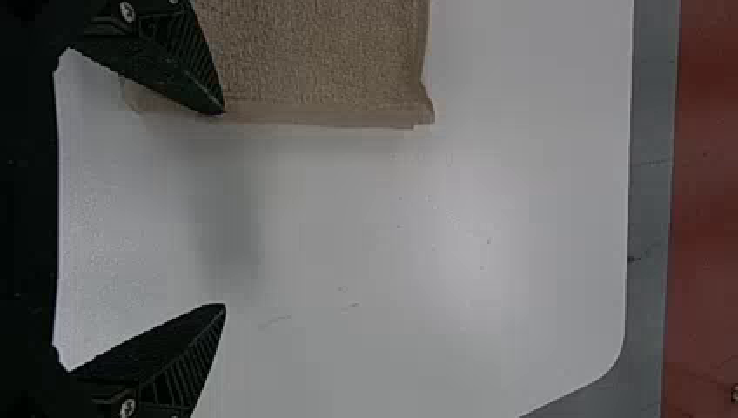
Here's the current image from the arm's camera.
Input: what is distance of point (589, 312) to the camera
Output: 0.335 metres
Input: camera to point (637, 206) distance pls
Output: 1.660 metres
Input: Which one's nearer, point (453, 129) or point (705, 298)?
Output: point (453, 129)
